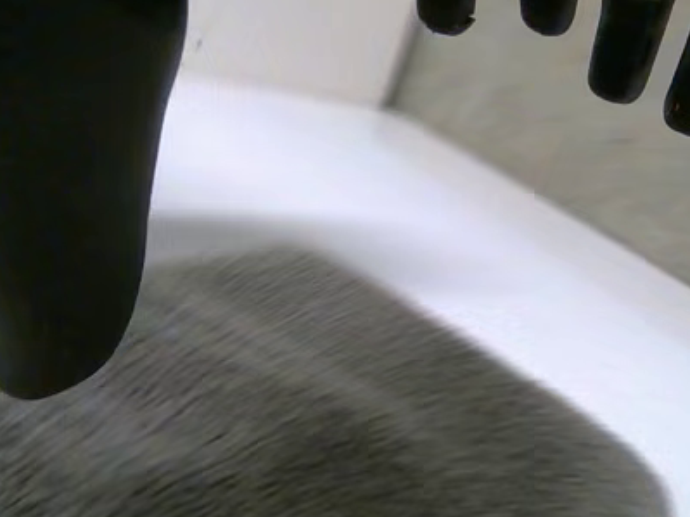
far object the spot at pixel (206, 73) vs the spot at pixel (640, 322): The spot at pixel (206, 73)
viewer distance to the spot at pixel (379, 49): 92 cm
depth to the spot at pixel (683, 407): 40 cm
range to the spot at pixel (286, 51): 84 cm
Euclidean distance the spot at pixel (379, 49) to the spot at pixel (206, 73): 25 cm
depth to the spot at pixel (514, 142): 82 cm
